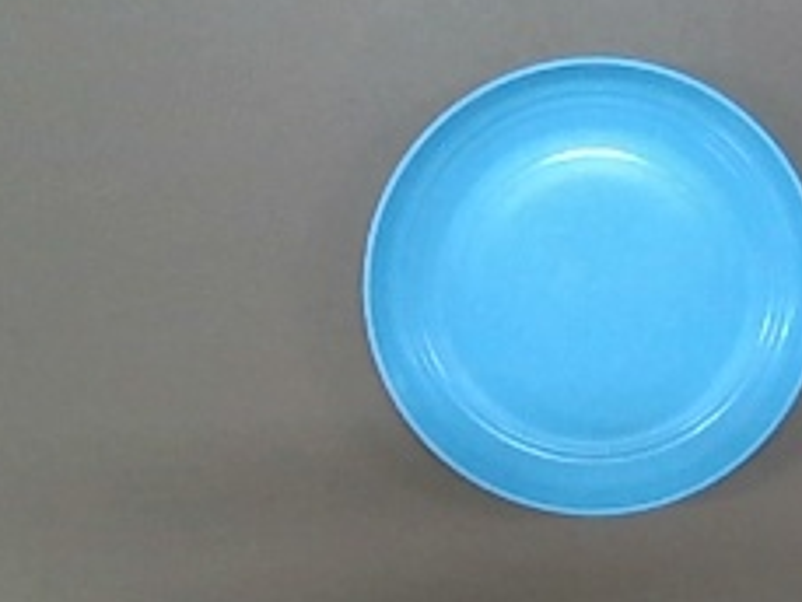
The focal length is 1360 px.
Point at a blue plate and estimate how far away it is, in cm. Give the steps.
Position in the image: (597, 257)
Opposite edges: (595, 61), (595, 512)
Span in pixels = 512 - 61 = 451 px
True span ≈ 19.5 cm
Depth = focal length · true span / span in pixels = 1360 · 19.5 / 451 = 58.8 cm
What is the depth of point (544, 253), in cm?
59.6
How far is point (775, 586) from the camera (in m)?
0.621
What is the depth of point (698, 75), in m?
0.597
